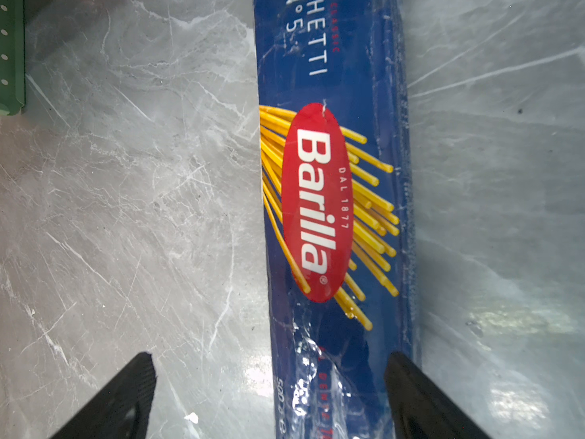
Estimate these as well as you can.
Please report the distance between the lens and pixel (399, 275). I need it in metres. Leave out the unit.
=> 0.117
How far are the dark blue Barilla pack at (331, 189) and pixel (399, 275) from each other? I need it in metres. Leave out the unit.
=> 0.044
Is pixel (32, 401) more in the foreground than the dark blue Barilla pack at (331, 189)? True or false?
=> False.
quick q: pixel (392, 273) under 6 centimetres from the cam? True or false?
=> False.
